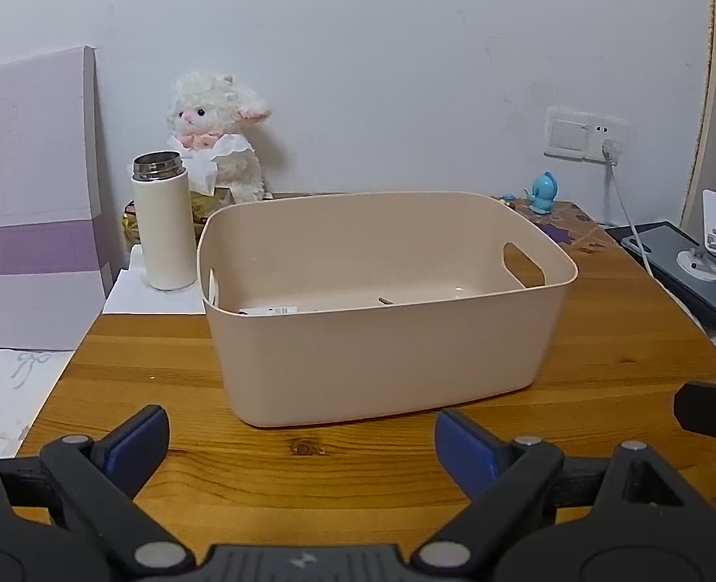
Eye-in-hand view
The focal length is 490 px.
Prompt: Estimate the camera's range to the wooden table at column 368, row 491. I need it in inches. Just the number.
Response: 12.7

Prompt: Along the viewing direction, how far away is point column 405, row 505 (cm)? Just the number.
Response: 31.3

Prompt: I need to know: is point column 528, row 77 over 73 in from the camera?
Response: No.

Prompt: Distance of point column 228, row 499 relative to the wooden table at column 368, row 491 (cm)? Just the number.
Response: 9.9

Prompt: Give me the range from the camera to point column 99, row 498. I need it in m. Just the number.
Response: 0.068

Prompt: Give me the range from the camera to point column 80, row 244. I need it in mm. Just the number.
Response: 720

